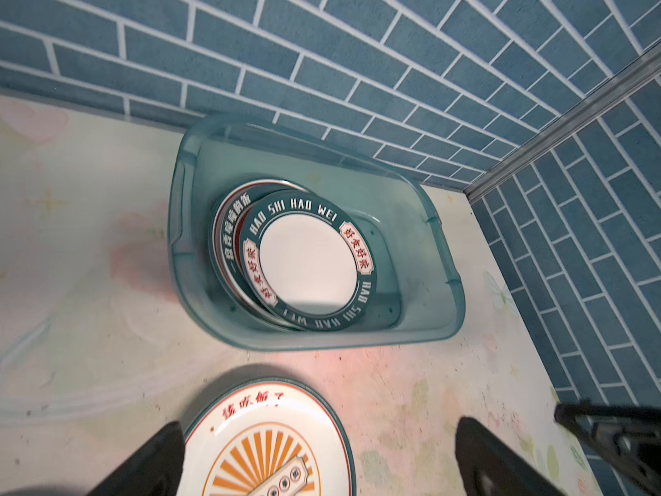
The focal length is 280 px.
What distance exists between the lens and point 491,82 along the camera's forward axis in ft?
1.592

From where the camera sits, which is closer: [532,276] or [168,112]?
[168,112]

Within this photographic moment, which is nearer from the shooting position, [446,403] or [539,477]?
[539,477]

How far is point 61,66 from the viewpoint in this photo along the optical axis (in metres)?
0.301

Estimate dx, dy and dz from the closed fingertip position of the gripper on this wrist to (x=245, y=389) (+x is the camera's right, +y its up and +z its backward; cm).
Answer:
(-8.1, -7.4, -17.0)

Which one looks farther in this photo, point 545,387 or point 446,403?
point 545,387

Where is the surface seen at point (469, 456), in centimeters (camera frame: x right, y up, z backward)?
(4.2, -5.9, -8.1)

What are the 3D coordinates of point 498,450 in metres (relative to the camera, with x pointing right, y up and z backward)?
(0.045, -0.051, -0.073)

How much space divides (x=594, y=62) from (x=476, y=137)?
7.53 inches

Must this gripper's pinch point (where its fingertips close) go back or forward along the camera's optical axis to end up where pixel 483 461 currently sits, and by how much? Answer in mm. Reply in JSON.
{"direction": "back", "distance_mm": 17}

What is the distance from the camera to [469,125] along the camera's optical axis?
564mm

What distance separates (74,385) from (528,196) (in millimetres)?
856

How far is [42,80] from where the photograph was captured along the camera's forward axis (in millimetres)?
307

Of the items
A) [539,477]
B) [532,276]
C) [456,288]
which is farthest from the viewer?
[532,276]

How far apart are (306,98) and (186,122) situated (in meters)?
0.173

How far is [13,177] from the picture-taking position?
10.07 inches

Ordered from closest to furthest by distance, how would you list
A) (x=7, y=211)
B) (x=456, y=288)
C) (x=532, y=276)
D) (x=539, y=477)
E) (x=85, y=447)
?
(x=539, y=477)
(x=85, y=447)
(x=7, y=211)
(x=456, y=288)
(x=532, y=276)

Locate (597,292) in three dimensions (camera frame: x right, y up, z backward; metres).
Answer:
(0.540, -0.085, -0.577)

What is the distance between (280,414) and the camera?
0.276 m

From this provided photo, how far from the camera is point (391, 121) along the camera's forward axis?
0.498 m

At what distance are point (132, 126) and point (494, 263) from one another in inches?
28.68

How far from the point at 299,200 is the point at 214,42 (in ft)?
0.621

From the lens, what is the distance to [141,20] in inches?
11.34

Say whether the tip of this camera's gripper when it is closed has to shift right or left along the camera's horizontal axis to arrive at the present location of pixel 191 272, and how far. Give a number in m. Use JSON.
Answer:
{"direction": "left", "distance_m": 0.109}

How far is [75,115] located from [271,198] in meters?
0.231

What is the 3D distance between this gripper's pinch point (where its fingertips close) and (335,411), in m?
0.254

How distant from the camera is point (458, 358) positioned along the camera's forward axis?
1.498ft
